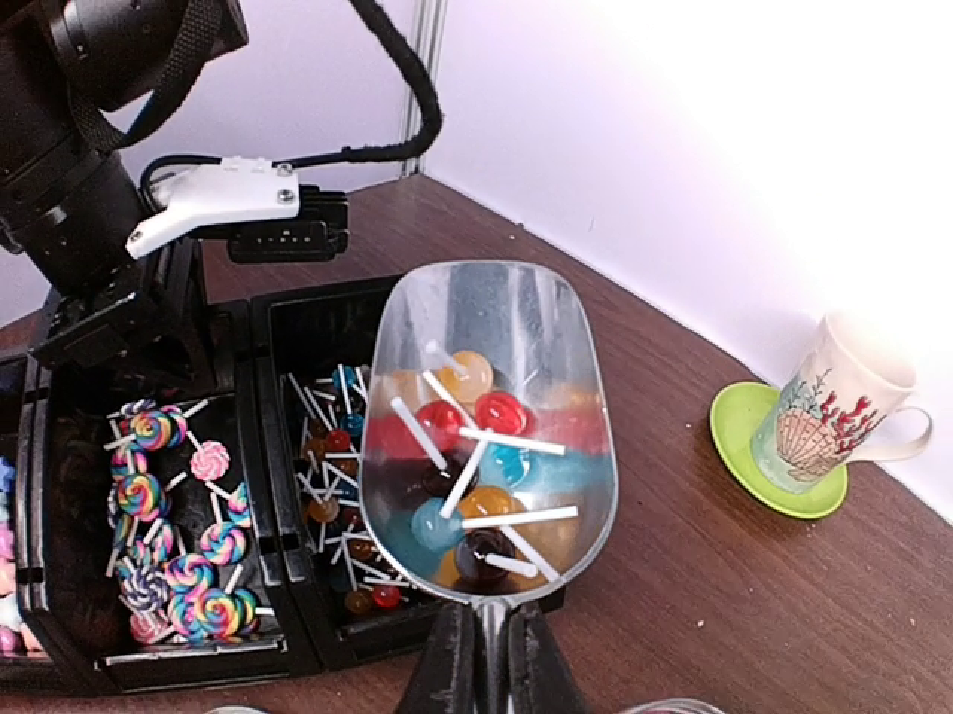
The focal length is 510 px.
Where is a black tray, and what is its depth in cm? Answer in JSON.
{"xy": [308, 330], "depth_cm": 26.0}
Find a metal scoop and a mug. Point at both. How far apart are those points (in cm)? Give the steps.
Metal scoop: pixel (487, 509), depth ≈ 11.9 cm
Mug: pixel (852, 380), depth ≈ 28.4 cm
Offset in the image plane ≈ 25.4 cm
Depth offset = 28.4 - 11.9 = 16.5 cm
Total distance = √(offset in the image plane² + depth offset²) = √(25.4² + 16.5²) = 30.3 cm
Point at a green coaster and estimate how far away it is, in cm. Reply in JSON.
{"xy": [742, 405], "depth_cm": 42.8}
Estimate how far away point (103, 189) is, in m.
0.149
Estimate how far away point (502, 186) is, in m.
0.656
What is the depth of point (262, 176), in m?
0.193
